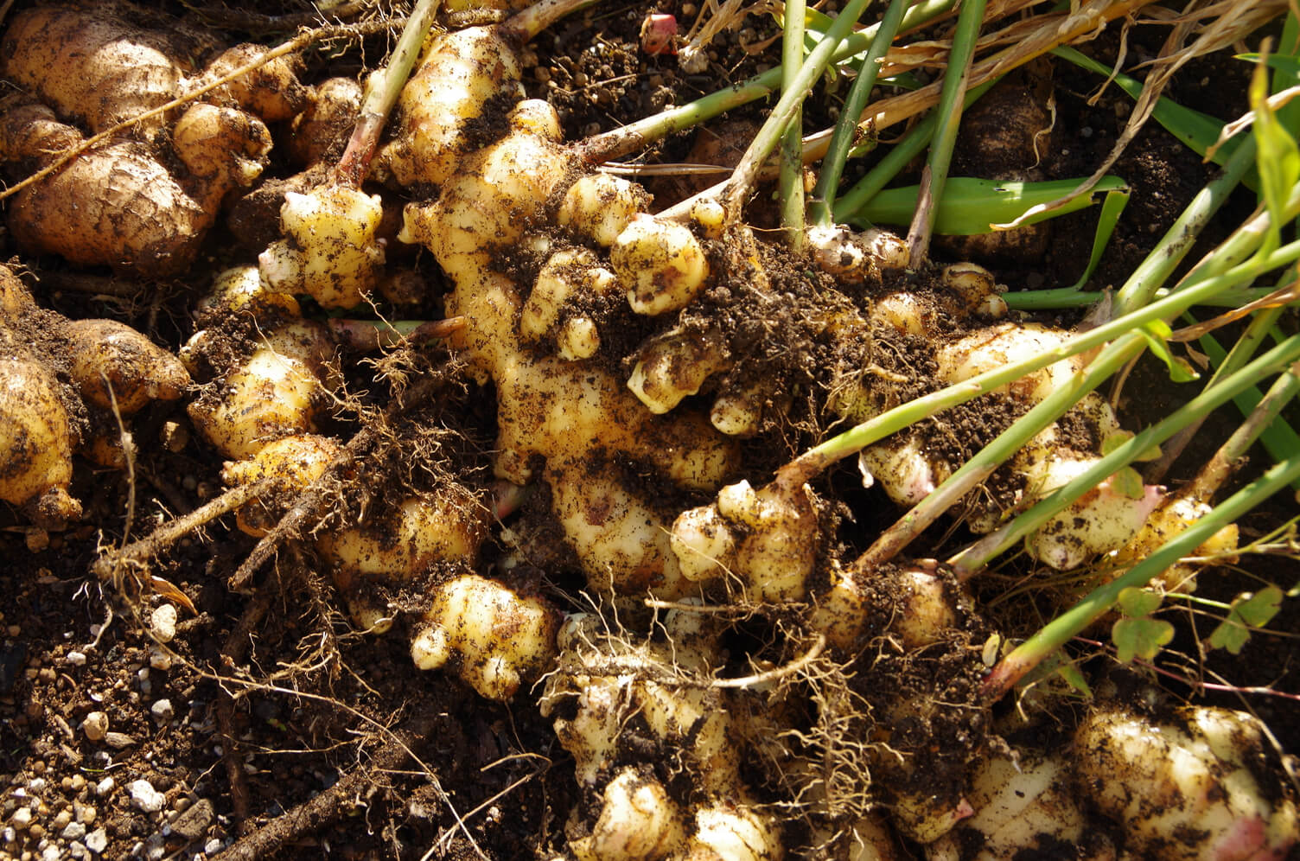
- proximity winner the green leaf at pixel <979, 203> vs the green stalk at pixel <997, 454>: the green stalk
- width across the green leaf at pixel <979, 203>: 18 millimeters
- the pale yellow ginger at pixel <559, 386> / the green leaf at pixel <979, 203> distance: 155 millimeters
